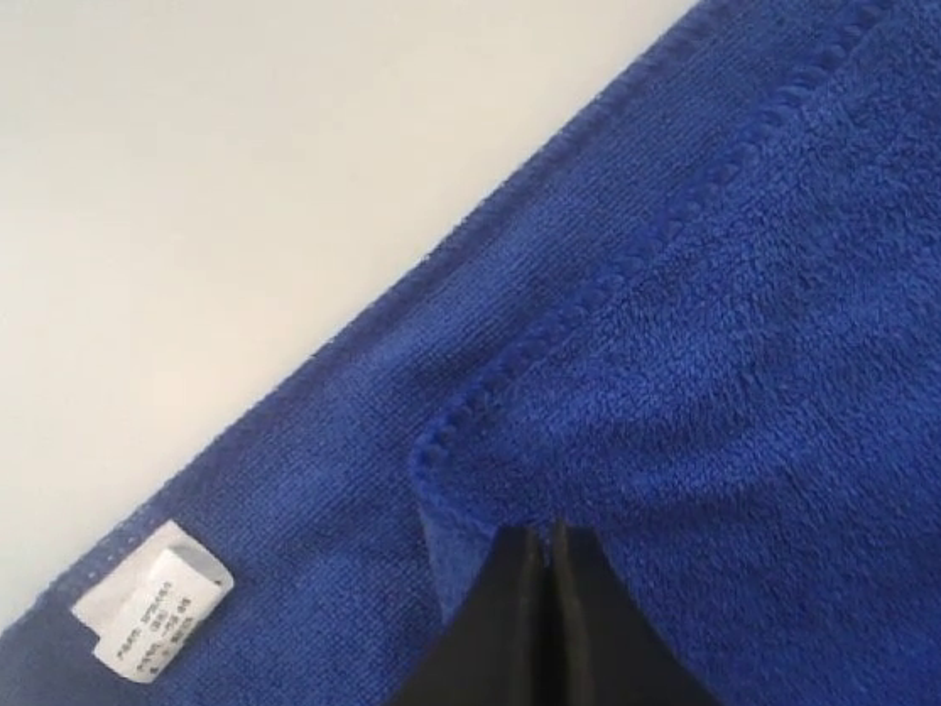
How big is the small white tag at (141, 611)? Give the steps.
Real size: about 3.0 cm
Opposite edges: (99, 660), (200, 544)
Apparent size = sqrt((200 - 99)^2 + (660 - 544)^2) = 154 px
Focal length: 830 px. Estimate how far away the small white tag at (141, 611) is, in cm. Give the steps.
Distance from the camera = focal length * real size / apparent size = 830 * 3.0 / 154 = 16.2 cm
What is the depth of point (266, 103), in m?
0.169
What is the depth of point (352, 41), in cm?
16.8
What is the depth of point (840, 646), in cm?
15.7
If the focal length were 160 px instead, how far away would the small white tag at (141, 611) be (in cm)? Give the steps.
Distance from the camera = focal length * real size / apparent size = 160 * 3.0 / 154 = 3.1 cm
